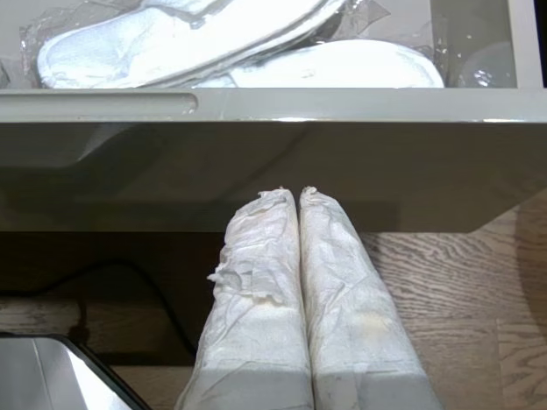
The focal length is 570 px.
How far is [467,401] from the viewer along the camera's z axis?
0.780 meters

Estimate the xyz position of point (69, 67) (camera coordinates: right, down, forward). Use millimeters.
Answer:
(-163, -110, 452)

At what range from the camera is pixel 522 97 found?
28.3 centimetres

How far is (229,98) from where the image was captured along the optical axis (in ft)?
0.910

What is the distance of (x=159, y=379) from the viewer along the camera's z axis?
796mm

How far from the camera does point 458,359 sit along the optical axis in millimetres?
796

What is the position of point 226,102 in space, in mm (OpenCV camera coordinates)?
(-23, -49, 277)

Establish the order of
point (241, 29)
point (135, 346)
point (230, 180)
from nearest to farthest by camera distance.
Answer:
1. point (230, 180)
2. point (241, 29)
3. point (135, 346)

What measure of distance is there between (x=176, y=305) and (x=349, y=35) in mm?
487

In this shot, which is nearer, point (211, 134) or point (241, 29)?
point (211, 134)

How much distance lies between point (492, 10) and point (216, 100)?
0.206 meters

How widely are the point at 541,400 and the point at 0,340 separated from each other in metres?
0.706

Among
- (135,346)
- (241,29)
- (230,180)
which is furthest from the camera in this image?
(135,346)

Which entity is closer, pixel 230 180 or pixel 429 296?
pixel 230 180

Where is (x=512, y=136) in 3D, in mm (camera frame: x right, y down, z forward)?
(121, -34, 293)

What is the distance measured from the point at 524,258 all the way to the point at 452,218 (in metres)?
0.475

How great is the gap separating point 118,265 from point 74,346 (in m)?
0.273

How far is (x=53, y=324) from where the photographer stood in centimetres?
81.6

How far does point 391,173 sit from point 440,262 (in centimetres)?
53.6

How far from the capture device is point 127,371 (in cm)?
80.0

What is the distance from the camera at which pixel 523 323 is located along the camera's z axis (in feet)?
2.660

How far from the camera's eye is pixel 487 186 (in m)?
0.364

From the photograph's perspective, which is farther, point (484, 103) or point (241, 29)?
point (241, 29)
